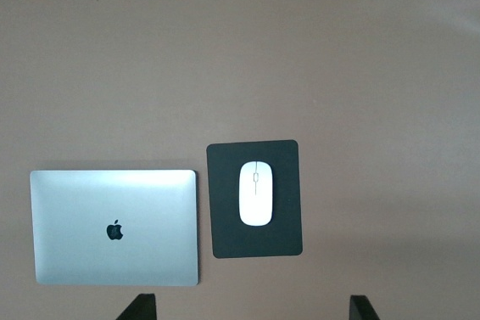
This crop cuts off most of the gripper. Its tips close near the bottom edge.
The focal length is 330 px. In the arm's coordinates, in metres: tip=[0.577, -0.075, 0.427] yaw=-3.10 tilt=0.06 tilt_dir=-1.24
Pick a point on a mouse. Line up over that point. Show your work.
Mouse: pixel (256, 173)
Spot straight below the gripper: (272, 214)
Error right in the picture ≈ -0.025 m
Error up in the picture ≈ 0.074 m
Picture right, in the arm's axes = (cos(yaw), sin(yaw)) = (cos(-3.10), sin(-3.10)) = (-0.999, -0.042)
Picture up, in the arm's axes = (-sin(yaw), cos(yaw)) = (0.042, -0.999)
Move = error right × picture right + error up × picture up = -0.025 × (-0.999, -0.042) + 0.074 × (0.042, -0.999) = (0.028, -0.073) m
New position = tip + move = (0.577, -0.075) + (0.028, -0.073) = (0.605, -0.148) m
Distance to move = √(0.028² + (-0.073)²) = 0.078 m
Lined up before the move (within 0.02 m)? 0.078 ≥ 0.02, so no
